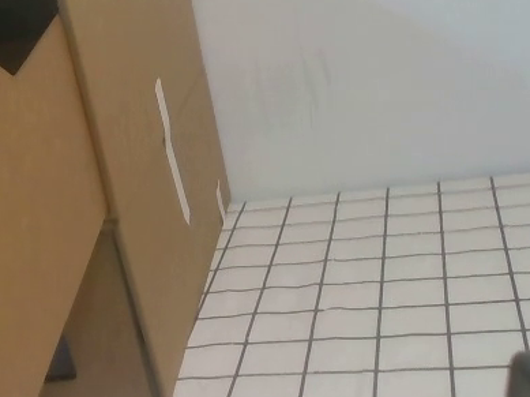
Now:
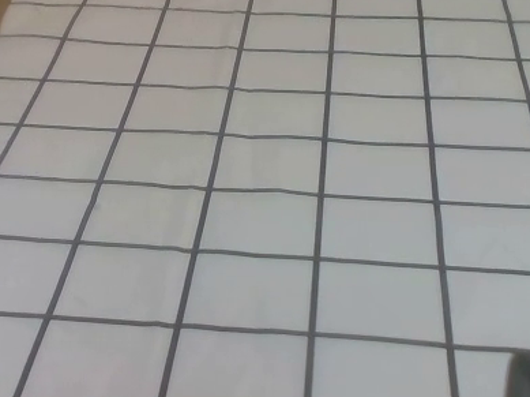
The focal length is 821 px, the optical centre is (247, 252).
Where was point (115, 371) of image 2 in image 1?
out of view
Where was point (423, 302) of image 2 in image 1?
out of view
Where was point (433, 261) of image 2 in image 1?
out of view
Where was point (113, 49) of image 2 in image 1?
out of view
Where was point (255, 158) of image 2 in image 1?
out of view
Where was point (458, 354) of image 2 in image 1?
out of view
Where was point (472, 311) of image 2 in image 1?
out of view
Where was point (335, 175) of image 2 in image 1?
out of view
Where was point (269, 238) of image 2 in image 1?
out of view
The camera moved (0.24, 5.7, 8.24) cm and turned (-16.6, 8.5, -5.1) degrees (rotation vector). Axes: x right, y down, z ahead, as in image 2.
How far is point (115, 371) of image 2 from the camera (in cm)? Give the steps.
Match in image 1: out of view, so can't triangulate
Depth by eye ≈ 27.7 cm
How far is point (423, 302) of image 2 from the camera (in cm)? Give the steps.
Match in image 1: out of view, so can't triangulate
Depth by eye ≈ 29.8 cm
